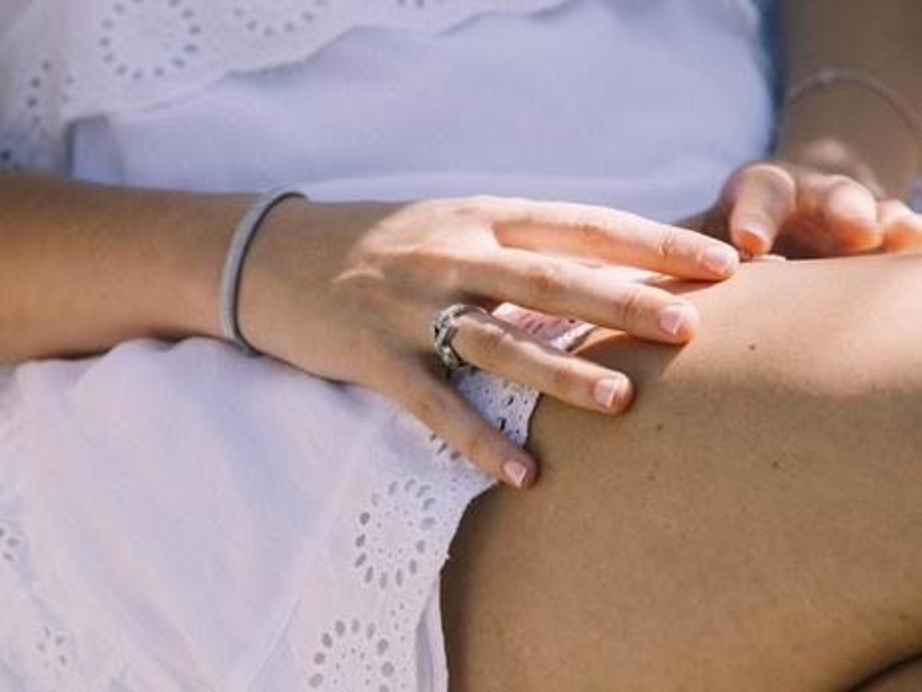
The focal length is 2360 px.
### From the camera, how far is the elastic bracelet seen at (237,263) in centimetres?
about 86.2 cm

